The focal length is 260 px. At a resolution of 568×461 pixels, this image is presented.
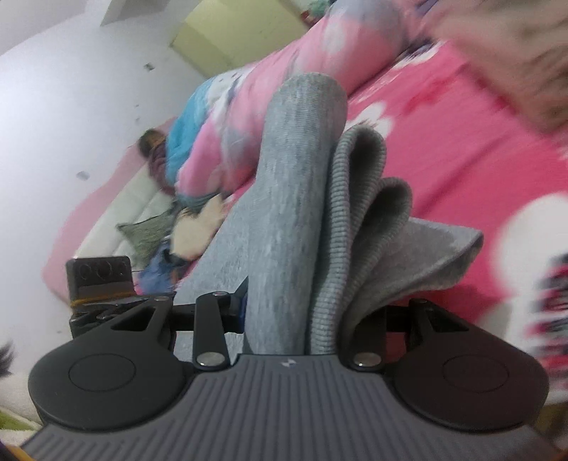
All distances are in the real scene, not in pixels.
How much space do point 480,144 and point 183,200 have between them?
1008 millimetres

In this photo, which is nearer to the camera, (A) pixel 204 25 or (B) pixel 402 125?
(B) pixel 402 125

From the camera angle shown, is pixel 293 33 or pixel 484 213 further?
pixel 293 33

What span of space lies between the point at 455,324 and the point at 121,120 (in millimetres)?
2062

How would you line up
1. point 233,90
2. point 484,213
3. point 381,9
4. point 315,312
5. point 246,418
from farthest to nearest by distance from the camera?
1. point 233,90
2. point 381,9
3. point 484,213
4. point 315,312
5. point 246,418

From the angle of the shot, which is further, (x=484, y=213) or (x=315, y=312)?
(x=484, y=213)

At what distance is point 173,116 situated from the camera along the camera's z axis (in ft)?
6.051

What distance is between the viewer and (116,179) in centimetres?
138.6

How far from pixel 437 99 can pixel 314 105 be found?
0.433 m

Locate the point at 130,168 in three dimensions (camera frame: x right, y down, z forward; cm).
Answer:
(-101.9, -34.8, 146.0)

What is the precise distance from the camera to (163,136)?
4.699 ft

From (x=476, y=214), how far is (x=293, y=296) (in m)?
0.237

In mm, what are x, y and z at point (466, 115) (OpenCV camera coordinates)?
(263, -160, 312)

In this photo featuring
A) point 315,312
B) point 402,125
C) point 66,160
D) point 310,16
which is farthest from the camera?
point 310,16

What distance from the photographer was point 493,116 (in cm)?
26.8

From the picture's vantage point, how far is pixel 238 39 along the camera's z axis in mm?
1903

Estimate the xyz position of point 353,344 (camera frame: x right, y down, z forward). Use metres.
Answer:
(0.017, 0.033, 0.065)

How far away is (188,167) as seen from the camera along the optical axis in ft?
3.080

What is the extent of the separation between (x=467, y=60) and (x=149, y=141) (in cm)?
162.6

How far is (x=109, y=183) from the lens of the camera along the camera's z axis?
4.444 ft

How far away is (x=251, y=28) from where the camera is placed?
5.968 feet

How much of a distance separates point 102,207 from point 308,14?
7.043 feet

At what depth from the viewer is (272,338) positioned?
0.075 metres
